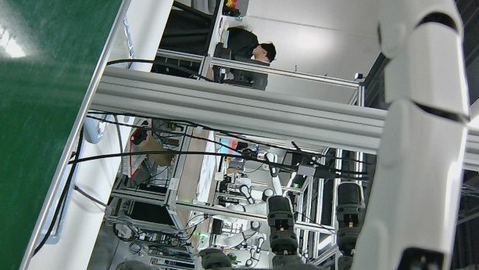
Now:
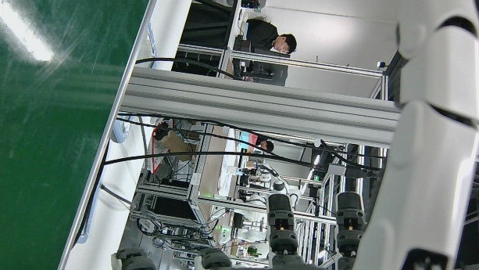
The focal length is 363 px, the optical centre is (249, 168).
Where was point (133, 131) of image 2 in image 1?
[109, 134]
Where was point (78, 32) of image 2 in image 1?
[50, 27]
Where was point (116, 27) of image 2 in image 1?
[88, 25]
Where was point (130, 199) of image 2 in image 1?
[104, 202]
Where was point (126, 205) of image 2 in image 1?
[100, 207]
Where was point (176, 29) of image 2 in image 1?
[155, 32]
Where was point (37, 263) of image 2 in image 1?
[4, 249]
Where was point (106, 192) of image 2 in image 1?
[80, 194]
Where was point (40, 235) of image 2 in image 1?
[6, 222]
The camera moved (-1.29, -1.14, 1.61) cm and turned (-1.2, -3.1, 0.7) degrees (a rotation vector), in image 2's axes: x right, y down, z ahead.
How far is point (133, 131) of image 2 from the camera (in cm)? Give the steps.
In image 1: (109, 134)
Lens distortion: small
Without the rotation = (109, 134) rotated by (1.2, 3.1, -0.7) degrees = (130, 129)
Disparity in x = 130 - 133 = -3 px, too small to triangulate
Estimated depth: about 102.4 cm
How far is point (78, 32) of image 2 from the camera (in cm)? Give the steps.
In image 1: (50, 27)
Lens distortion: small
Without the rotation = (50, 27) rotated by (1.2, 3.1, -0.7) degrees = (72, 25)
Disparity in y = 25 - 32 = -7 px, too small to triangulate
Estimated depth: about 24.7 cm
